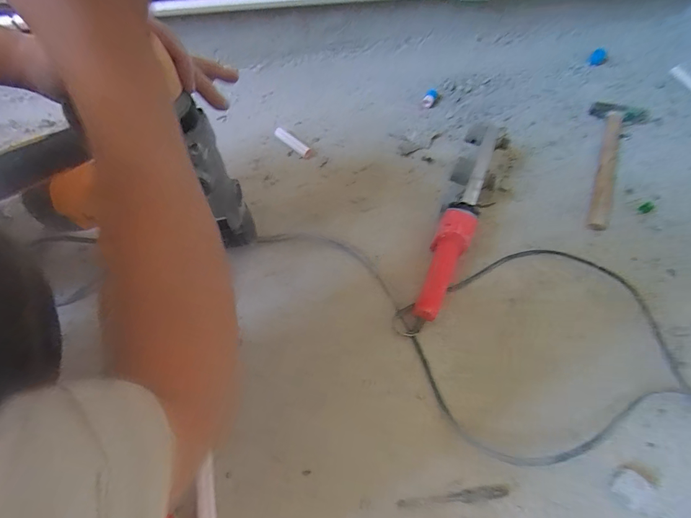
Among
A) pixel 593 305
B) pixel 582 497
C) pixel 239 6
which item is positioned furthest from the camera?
pixel 239 6

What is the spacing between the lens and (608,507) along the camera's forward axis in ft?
1.404

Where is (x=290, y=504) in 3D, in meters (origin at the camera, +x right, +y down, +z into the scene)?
(-0.067, 0.299, 0.425)

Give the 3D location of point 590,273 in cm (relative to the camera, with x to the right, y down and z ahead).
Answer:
(38.8, 2.3, 55.1)

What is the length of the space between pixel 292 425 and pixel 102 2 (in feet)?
1.490

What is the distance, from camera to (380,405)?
46.9 centimetres

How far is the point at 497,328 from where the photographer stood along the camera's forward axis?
1.714ft

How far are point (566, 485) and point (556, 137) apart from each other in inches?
23.66

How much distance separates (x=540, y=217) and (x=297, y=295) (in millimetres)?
437

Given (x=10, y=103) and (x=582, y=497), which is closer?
(x=582, y=497)

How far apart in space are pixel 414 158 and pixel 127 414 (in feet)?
2.019

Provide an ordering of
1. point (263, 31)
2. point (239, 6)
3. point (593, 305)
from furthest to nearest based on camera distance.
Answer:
point (263, 31) → point (239, 6) → point (593, 305)

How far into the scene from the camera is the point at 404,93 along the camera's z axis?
74.0cm

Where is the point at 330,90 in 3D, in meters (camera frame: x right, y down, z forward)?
(-0.031, -0.353, 0.727)

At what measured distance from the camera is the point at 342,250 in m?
0.572

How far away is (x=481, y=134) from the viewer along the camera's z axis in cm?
58.4

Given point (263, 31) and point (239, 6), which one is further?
point (263, 31)

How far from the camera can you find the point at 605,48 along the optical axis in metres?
0.795

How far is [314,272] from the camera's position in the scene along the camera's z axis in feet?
1.803

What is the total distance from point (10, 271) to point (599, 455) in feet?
2.065

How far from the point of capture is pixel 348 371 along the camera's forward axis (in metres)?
0.484

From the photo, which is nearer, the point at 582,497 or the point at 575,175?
the point at 582,497

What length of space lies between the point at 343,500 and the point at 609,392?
15.11 inches
